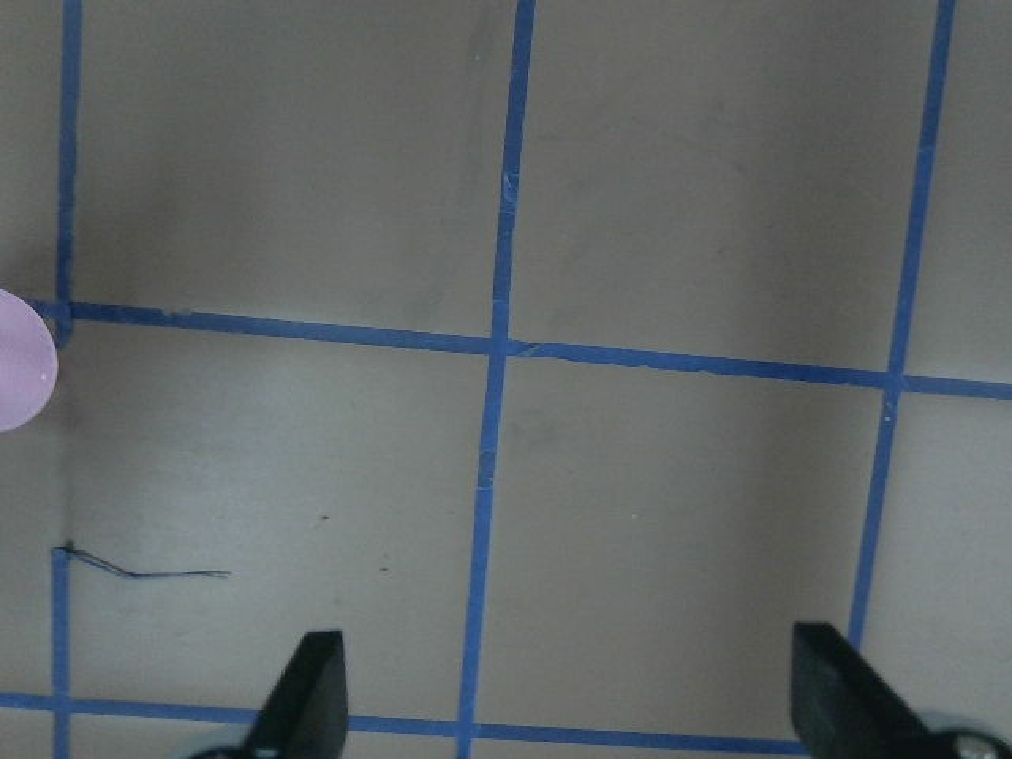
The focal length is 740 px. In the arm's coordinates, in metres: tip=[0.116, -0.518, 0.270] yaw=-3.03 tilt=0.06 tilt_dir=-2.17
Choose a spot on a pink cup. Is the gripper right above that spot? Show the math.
Pink cup: pixel (26, 343)
Spot straight below the gripper: (513, 447)
Gap right in the image ≈ -0.271 m
Gap up in the image ≈ 0.067 m
Image right, in the arm's axes = (cos(yaw), sin(yaw)) = (cos(-3.03), sin(-3.03)) = (-0.994, -0.111)
Image up, in the arm's axes = (-sin(yaw), cos(yaw)) = (0.111, -0.994)
Move = gap right * image right + gap up * image up = -0.271 * (-0.994, -0.111) + 0.067 * (0.111, -0.994) = (0.277, -0.037) m
Target = tip + move = (0.116, -0.518) + (0.277, -0.037) = (0.393, -0.555) m
Distance to move = sqrt(0.277^2 + (-0.037)^2) = 0.279 m
Lined up (within 0.02 m)? 0.279 >= 0.02, so no
